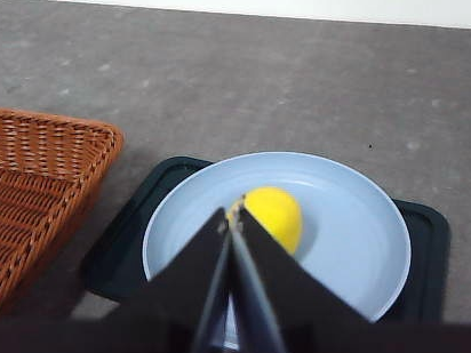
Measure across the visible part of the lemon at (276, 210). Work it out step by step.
Actual span ≈ 4.7 cm
Edge pixels: (255, 189), (300, 234)
Apparent span = √((300 - 255)² + (234 - 189)²) = 64 px
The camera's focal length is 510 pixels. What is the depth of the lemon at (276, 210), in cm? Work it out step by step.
Depth = focal length × actual span / apparent span = 510 × 4.7 / 64 = 37.5 cm
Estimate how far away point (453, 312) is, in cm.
35.8
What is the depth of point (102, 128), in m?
0.465
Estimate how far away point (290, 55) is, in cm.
68.2
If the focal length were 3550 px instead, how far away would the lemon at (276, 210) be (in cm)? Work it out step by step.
Depth = focal length × actual span / apparent span = 3550 × 4.7 / 64 = 260.7 cm
